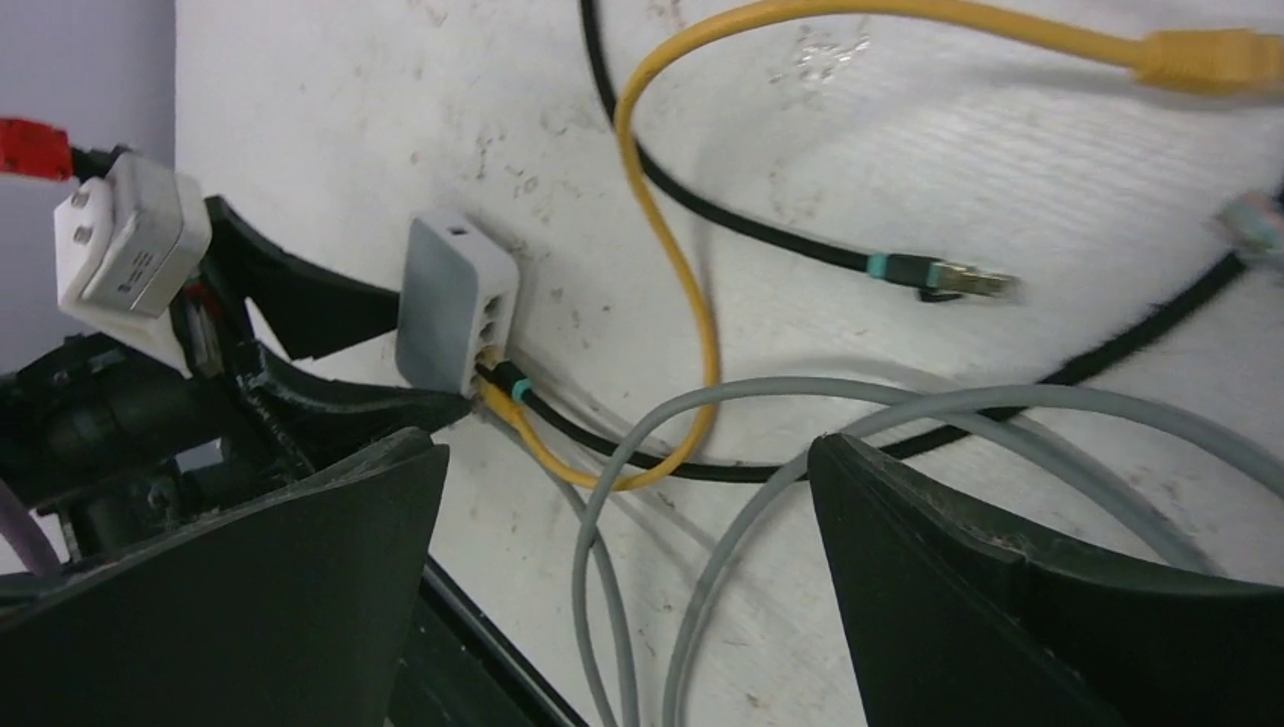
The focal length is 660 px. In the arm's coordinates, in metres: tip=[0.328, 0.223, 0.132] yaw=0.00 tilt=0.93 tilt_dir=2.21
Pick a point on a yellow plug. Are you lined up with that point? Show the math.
Yellow plug: at (1196, 61)
Going straight down, the gripper lands at: (834, 366)
Offset right in the picture ≈ 0.094 m
Offset up in the picture ≈ 0.088 m
Picture right, in the arm's axes = (cos(yaw), sin(yaw)) = (cos(0.00), sin(0.00)) = (1.000, 0.000)
Picture up, in the arm's axes = (-sin(yaw), cos(yaw)) = (0.000, 1.000)
Move = offset right * picture right + offset up * picture up = 0.094 * (1.000, 0.000) + 0.088 * (0.000, 1.000) = (0.094, 0.088) m
Target = tip + move = (0.328, 0.223) + (0.094, 0.088) = (0.422, 0.311) m
Length of the move = sqrt(0.094^2 + 0.088^2) = 0.129 m
Lined up (within 0.02 m)? 0.129 >= 0.02, so no
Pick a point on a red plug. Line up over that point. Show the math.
Red plug: at (34, 143)
Going straight down, the gripper lands at: (834, 366)
Offset right in the picture ≈ -0.206 m
Offset up in the picture ≈ 0.078 m
Picture right, in the arm's axes = (cos(yaw), sin(yaw)) = (cos(0.00), sin(0.00)) = (1.000, 0.000)
Picture up, in the arm's axes = (-sin(yaw), cos(yaw)) = (0.000, 1.000)
Move = offset right * picture right + offset up * picture up = -0.206 * (1.000, 0.000) + 0.078 * (0.000, 1.000) = (-0.206, 0.078) m
Target = tip + move = (0.328, 0.223) + (-0.206, 0.078) = (0.122, 0.301) m
Length of the move = sqrt((-0.206)^2 + 0.078^2) = 0.220 m
Already lined up (within 0.02 m)? 0.220 >= 0.02, so no
